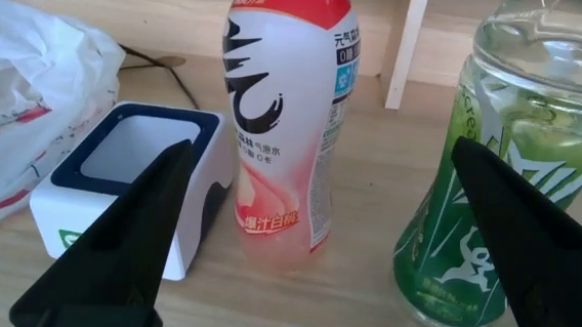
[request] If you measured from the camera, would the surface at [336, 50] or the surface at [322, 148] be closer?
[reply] The surface at [336, 50].
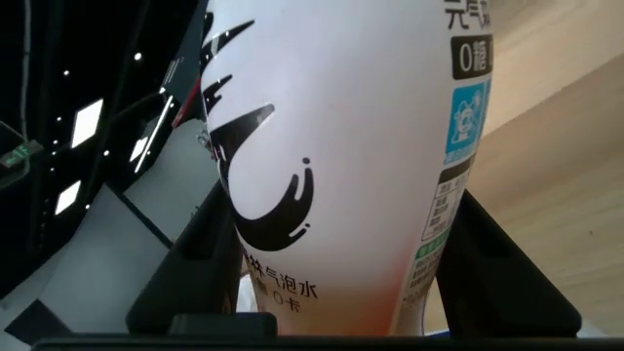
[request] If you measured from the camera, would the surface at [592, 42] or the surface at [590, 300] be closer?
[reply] The surface at [590, 300].
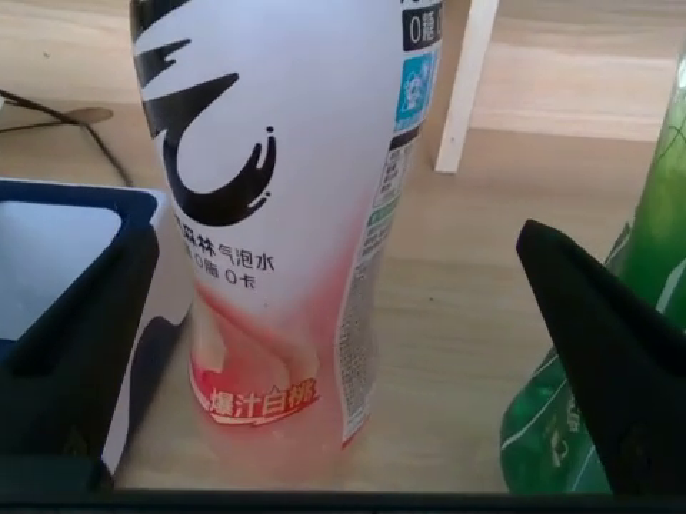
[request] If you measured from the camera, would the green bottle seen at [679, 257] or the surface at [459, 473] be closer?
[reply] The green bottle seen at [679, 257].
